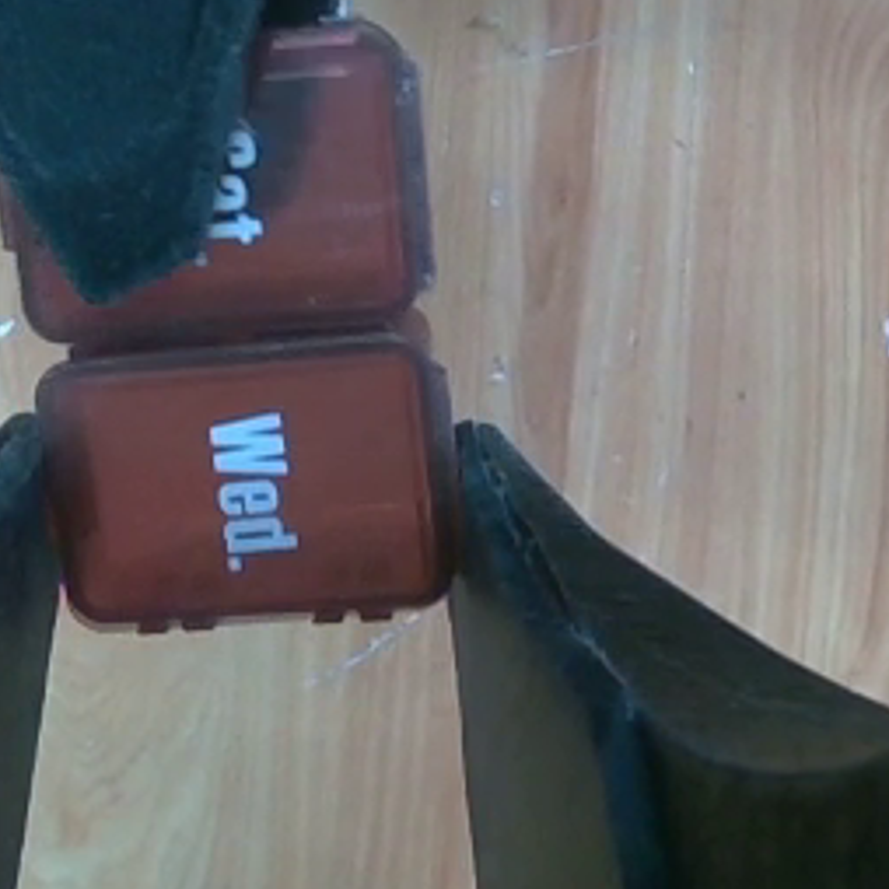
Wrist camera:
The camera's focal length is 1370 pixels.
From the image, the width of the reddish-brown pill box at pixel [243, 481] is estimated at 26 millimetres.
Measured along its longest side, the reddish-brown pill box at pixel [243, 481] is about 39 millimetres.
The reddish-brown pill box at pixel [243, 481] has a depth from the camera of 129 millimetres.
